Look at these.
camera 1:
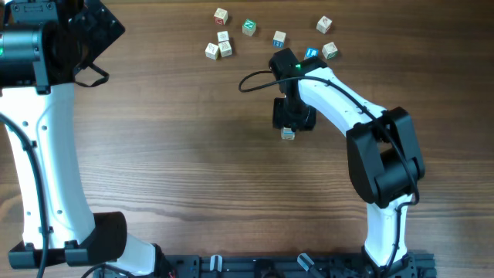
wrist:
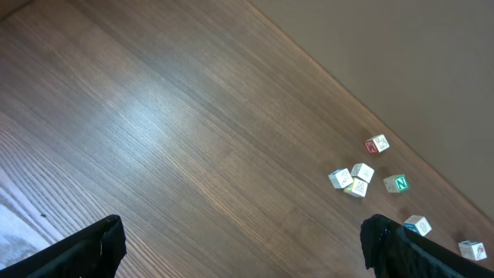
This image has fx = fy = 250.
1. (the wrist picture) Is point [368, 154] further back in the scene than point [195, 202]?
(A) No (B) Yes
B
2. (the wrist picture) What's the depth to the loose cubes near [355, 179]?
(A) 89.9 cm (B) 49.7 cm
B
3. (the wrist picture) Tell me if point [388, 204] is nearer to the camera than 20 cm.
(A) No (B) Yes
A
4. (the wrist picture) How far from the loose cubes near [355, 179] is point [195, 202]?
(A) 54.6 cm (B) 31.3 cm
B
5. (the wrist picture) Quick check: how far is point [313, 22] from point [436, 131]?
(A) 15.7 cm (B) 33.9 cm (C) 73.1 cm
B
